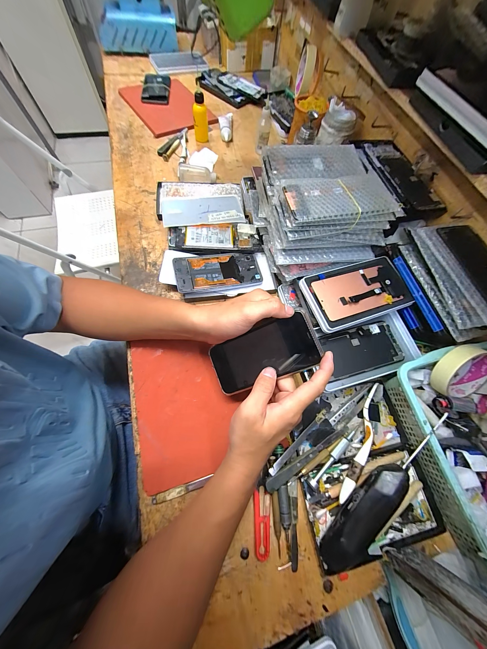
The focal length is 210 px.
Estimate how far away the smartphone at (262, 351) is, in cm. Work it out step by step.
Edge pixels: (214, 369), (315, 334)
Real span across the view: about 14.6 cm
Span in pixels = sqrt((315 - 214)^2 + (369 - 334)^2) = 107 px
Distance from the camera = focal length * real span / span in pixels = 210 * 14.6 / 107 = 28.7 cm
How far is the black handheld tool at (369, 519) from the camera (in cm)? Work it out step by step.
Edge pixels: (396, 464), (329, 574)
Real span across the view: about 15.9 cm
Span in pixels = sqrt((396 - 329)^2 + (574 - 464)^2) = 129 px
Distance from the camera = focal length * real span / span in pixels = 210 * 15.9 / 129 = 25.9 cm
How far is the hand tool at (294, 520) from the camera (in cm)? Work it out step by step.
Edge pixels: (293, 481), (293, 572)
Real span across the view: about 11.9 cm
Span in pixels = 572 - 481 = 91 px
Distance from the camera = focal length * real span / span in pixels = 210 * 11.9 / 91 = 27.5 cm
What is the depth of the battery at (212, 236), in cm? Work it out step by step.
Edge pixels: (185, 236), (233, 236)
Real span across the view: about 9.7 cm
Span in pixels = 233 - 185 = 48 px
Distance from the camera = focal length * real span / span in pixels = 210 * 9.7 / 48 = 42.4 cm
